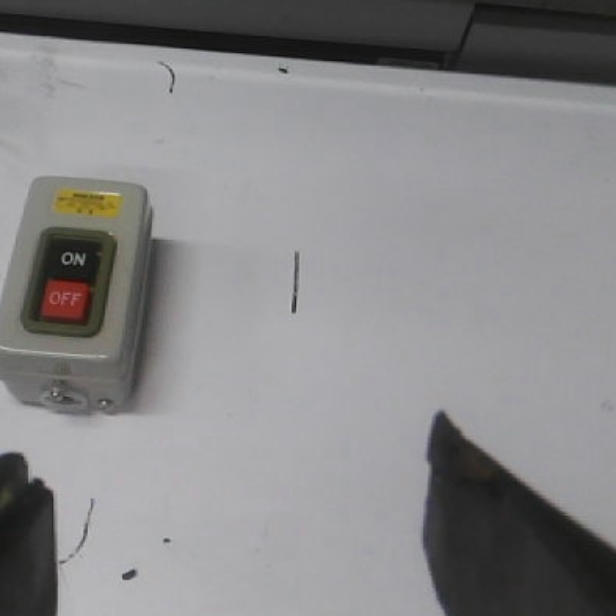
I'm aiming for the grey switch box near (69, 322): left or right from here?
Left

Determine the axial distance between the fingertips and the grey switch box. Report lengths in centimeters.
19.4cm

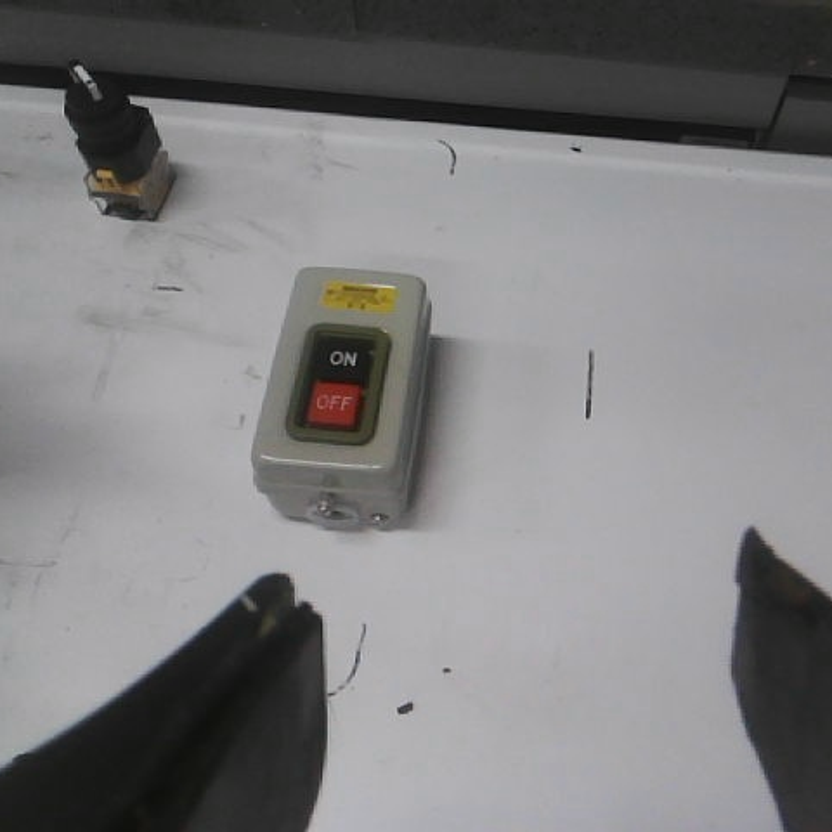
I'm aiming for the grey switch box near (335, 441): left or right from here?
Left

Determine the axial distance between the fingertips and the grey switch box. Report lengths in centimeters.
18.9cm

